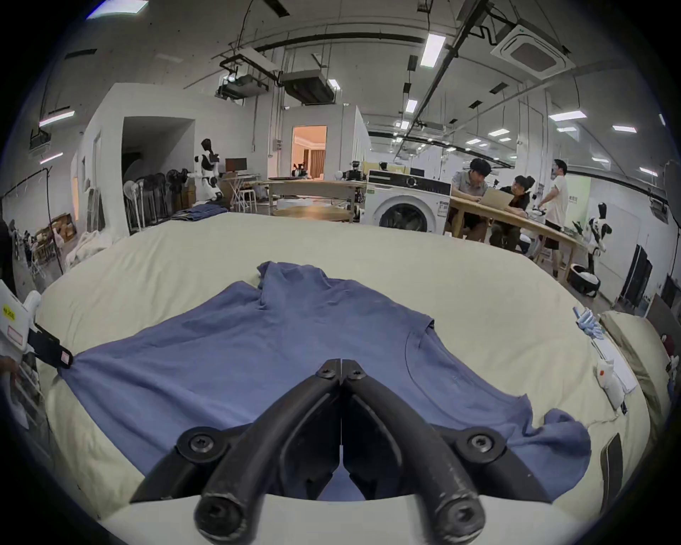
- How long would a straight line from the spot at pixel x=401, y=288 to the spot at pixel x=238, y=199 be? [m]
- 4.574 m
- How far does the camera sit from the spot at pixel x=482, y=225? [m]
- 1.757 m
- How far off is the spot at pixel x=238, y=199 from whoever took this picture? [m]
- 3.934 m
- Check which of the spot at pixel x=292, y=247 and the spot at pixel x=411, y=211 is farther from the camera.
- the spot at pixel x=411, y=211
- Tell me if the spot at pixel x=203, y=376 is nearer to the camera than 0.3 m. (yes/no)
- yes
- The spot at pixel x=401, y=288 or the spot at pixel x=278, y=283: which one is farther away from the camera?
- the spot at pixel x=401, y=288
